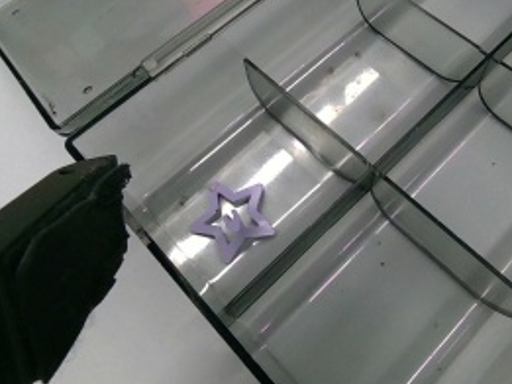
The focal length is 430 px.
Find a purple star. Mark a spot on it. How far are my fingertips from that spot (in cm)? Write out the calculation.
Where the fingertips would meet: at (330, 176), depth ~ 11.2 cm
Purple star: at (250, 194), depth ~ 15.3 cm
Forward = object depth - fingertip depth = 15.3 - 11.2 = 4.1 cm
Right of the fingertips ~ -2.5 cm
Down from the fingertips ~ 0.7 cm
Distance = sqrt(forward**2 + right**2 + down**2) = sqrt(4.1**2 + (-2.5)**2 + 0.7**2) = 4.9 cm
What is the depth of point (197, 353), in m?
0.14
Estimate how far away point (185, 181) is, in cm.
15.7
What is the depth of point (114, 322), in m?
0.14
